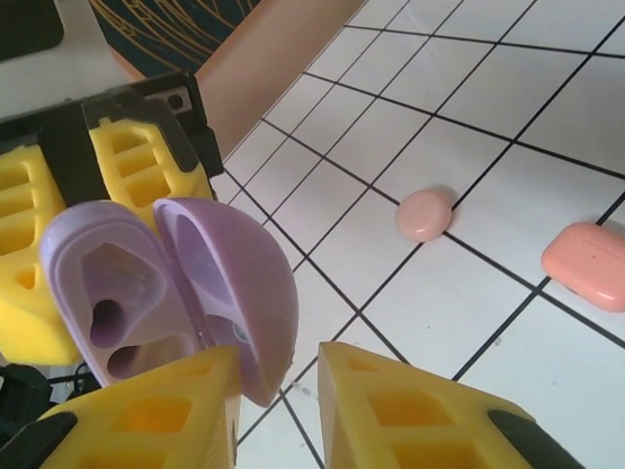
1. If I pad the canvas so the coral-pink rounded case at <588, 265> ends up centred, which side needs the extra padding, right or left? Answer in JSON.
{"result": "right"}
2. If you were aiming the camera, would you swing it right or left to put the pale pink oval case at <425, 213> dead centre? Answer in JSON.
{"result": "right"}
